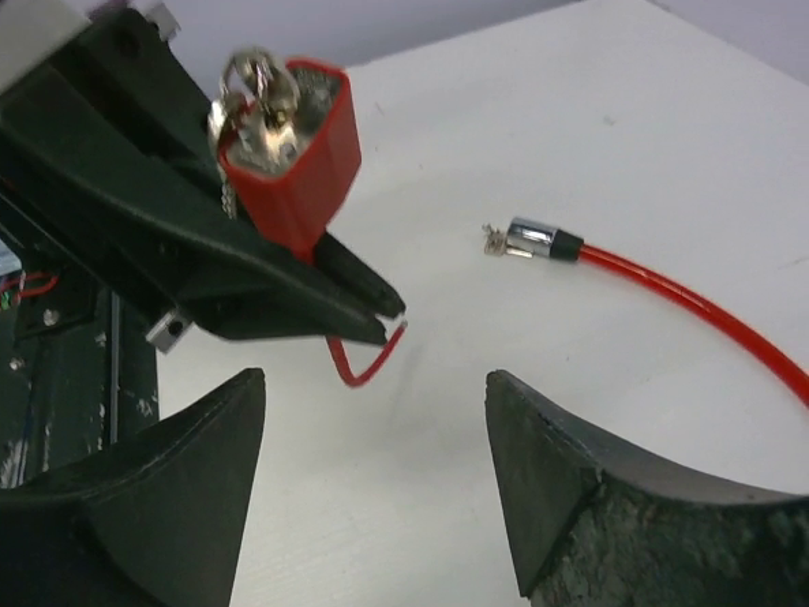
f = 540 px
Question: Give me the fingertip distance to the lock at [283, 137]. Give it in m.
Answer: 0.071 metres.

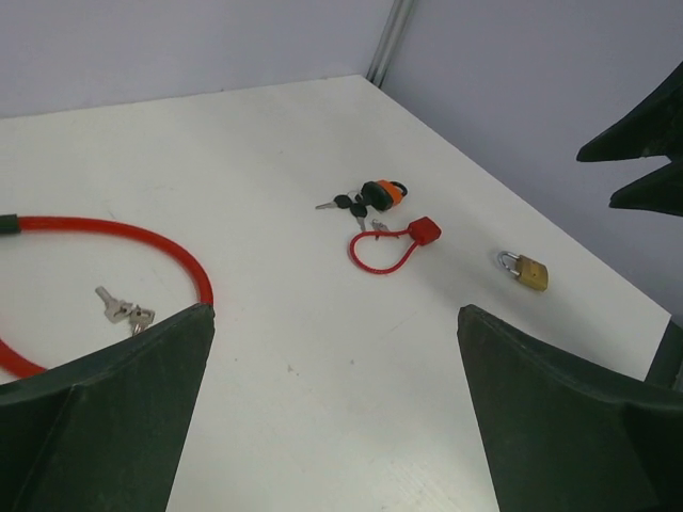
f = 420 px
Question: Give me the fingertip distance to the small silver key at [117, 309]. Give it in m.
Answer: 0.283 metres.

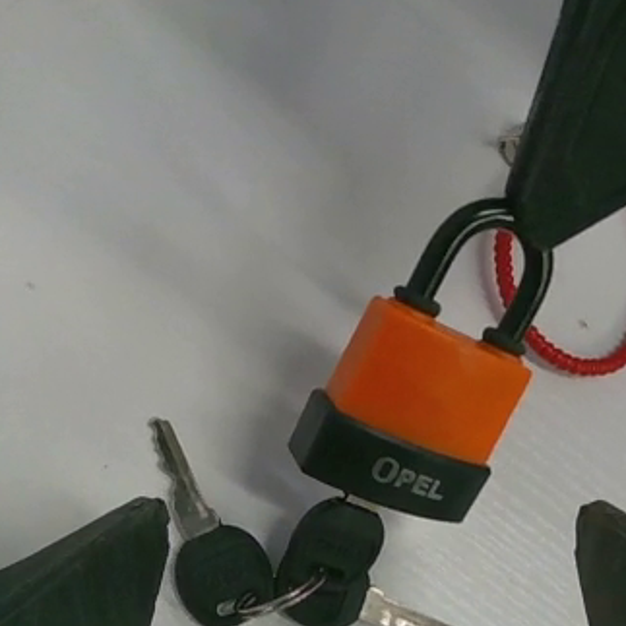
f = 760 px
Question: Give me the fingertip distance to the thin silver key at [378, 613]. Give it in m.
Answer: 0.056 metres.

